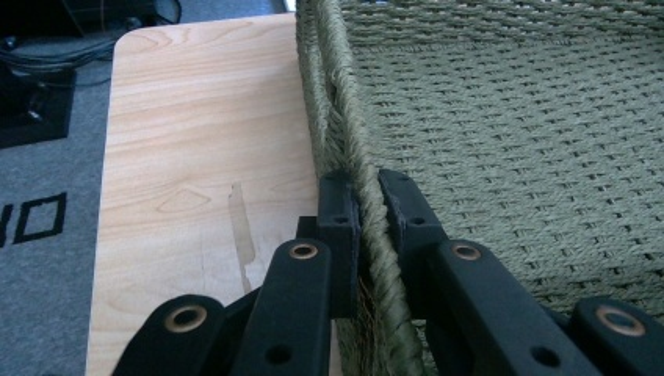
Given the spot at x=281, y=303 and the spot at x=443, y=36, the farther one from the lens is the spot at x=443, y=36.
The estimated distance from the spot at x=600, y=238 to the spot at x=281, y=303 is 22.7 cm.
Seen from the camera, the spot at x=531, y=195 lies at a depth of 22.1 cm.
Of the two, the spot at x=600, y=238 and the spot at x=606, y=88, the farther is the spot at x=606, y=88.
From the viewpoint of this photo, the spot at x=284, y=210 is 20.9 cm away.
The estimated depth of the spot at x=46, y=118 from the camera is 100.4 cm.
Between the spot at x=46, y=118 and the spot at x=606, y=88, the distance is 130.6 cm.
